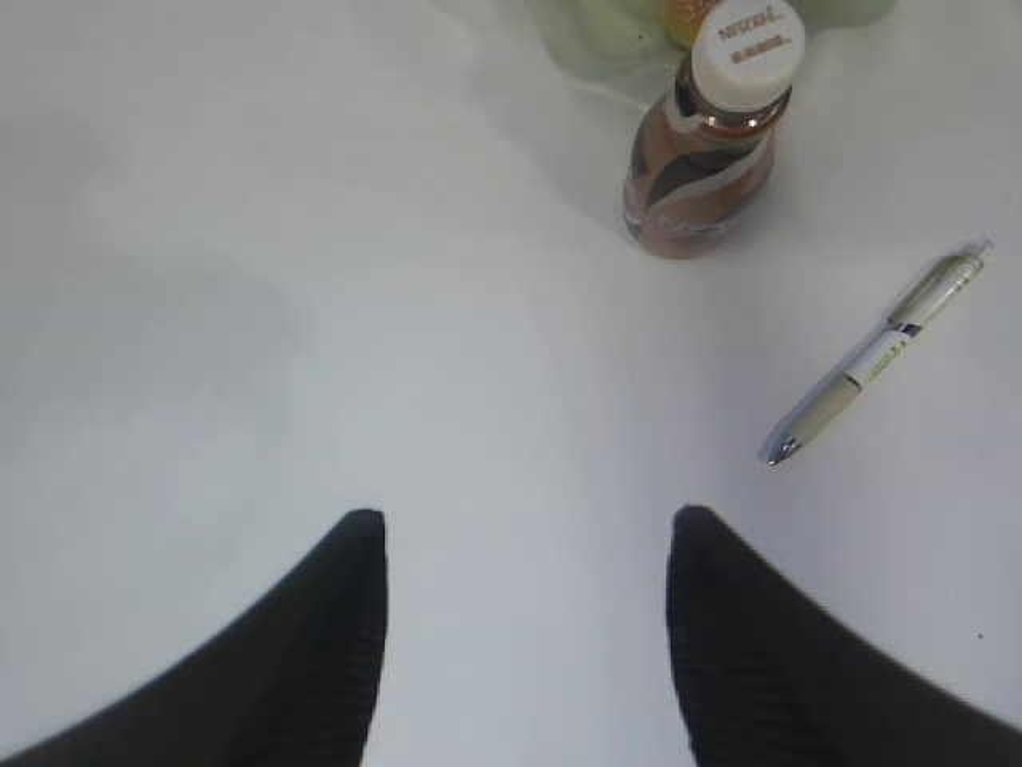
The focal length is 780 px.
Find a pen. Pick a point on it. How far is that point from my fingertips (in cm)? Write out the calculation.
Where the fingertips would meet: at (527, 564), depth: about 12.0 cm
Pen: at (938, 286), depth: about 37.4 cm
Forward = object depth - fingertip depth = 37.4 - 12.0 = 25.4 cm
Right of the fingertips: about 19.9 cm
Down from the fingertips: about -6.5 cm
Straight-line distance = sqrt(forward^2 + right^2 + down^2) = sqrt(25.4^2 + 19.9^2 + (-6.5)^2) = 32.9 cm
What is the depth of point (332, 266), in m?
0.404
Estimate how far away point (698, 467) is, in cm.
38.0
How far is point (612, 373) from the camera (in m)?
0.388
